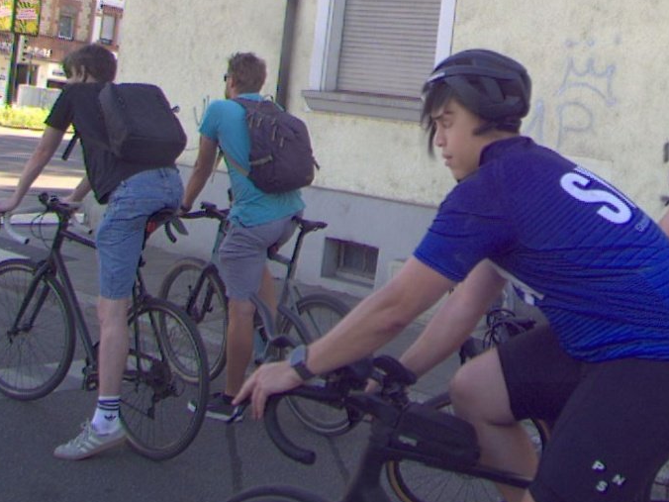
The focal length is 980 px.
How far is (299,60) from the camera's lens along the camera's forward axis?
29.8ft

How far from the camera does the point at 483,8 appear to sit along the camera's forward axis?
7753 mm

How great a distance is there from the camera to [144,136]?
446cm

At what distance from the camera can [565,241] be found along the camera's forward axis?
2014mm

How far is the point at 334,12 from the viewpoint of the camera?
885 centimetres

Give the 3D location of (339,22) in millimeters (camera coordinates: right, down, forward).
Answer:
(56, -2004, 8876)

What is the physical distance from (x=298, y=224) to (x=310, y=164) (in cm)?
33

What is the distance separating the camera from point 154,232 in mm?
4635

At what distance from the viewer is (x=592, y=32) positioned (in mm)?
7124

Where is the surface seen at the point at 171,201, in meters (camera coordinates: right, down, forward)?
(-0.71, -0.22, 4.58)

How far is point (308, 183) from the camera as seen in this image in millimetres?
5108

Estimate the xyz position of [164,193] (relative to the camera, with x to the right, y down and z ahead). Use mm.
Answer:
(-738, -253, 4556)

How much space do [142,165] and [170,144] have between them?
154mm

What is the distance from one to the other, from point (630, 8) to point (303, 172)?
3.27m

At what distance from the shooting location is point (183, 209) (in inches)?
181
